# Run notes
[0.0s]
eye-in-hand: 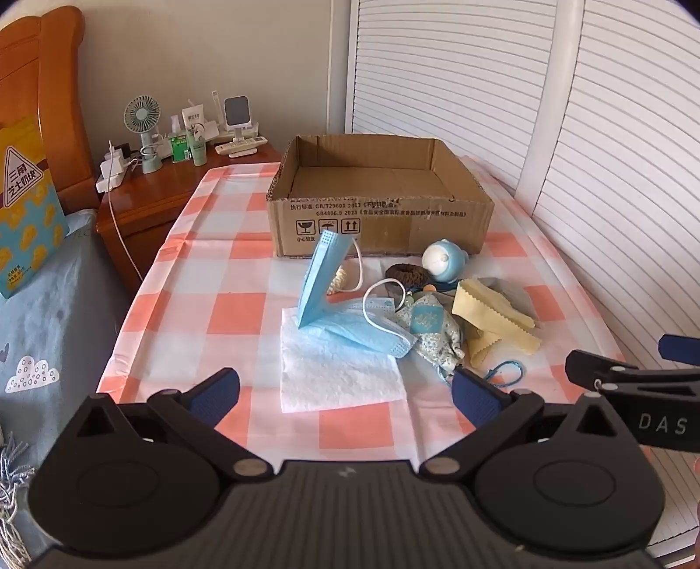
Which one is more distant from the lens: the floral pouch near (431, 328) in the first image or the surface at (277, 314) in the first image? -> The surface at (277, 314) in the first image.
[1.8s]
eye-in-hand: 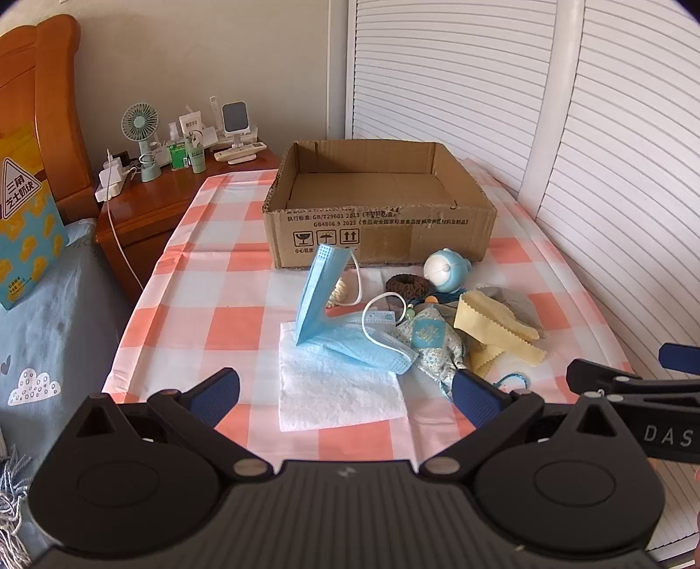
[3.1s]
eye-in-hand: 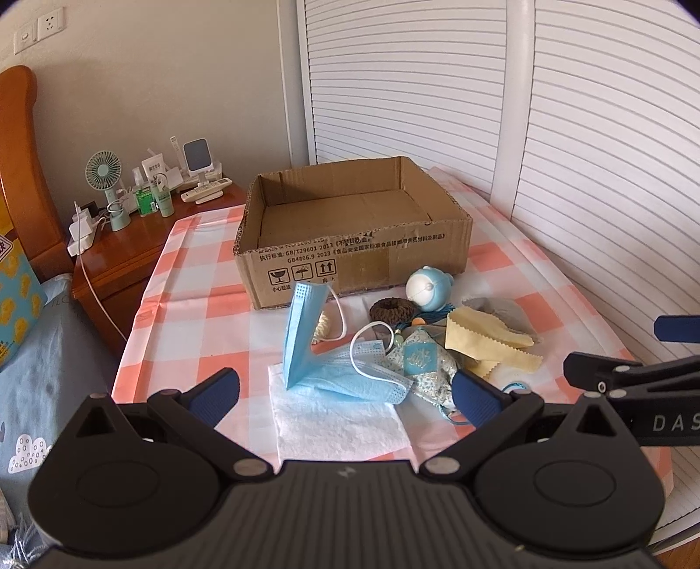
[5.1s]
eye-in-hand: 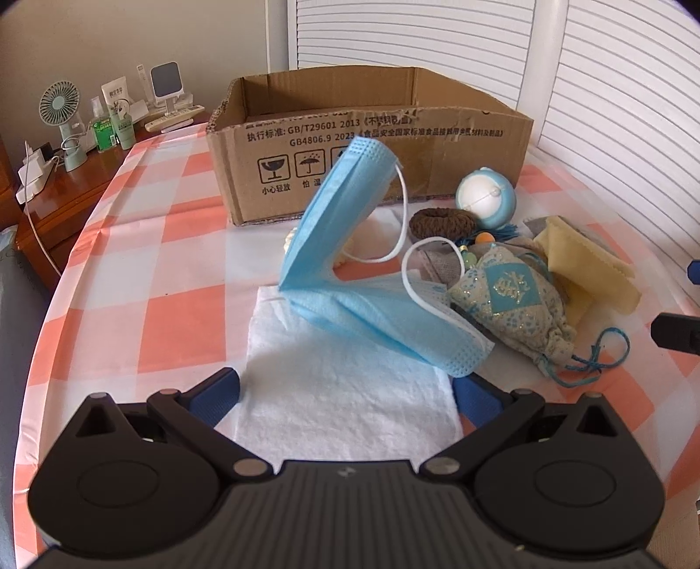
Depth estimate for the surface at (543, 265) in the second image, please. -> 0.372 m.
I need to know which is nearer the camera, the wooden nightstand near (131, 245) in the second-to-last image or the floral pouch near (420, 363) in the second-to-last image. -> The floral pouch.
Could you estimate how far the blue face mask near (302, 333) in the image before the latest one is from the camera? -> 0.244 m.
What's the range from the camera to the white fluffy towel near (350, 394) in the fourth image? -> 0.129 m.
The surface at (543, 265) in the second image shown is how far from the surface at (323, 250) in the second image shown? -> 0.302 m.
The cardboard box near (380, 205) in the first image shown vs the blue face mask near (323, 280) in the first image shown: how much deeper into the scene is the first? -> 0.056 m.
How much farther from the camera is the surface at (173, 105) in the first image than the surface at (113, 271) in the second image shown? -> 0.146 m.
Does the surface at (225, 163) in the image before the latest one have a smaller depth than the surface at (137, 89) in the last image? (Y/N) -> N.
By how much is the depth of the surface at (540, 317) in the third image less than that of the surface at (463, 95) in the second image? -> 0.263 m.
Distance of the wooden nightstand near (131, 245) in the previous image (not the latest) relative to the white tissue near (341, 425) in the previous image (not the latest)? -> 0.623 m.
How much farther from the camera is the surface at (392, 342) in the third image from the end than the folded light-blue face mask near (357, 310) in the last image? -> 0.124 m.
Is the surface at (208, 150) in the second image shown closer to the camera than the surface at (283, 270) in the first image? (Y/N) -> N.
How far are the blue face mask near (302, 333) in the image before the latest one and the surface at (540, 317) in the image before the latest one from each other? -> 0.251 m.
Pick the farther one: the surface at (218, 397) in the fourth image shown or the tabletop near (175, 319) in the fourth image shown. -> The tabletop near (175, 319) in the fourth image shown.
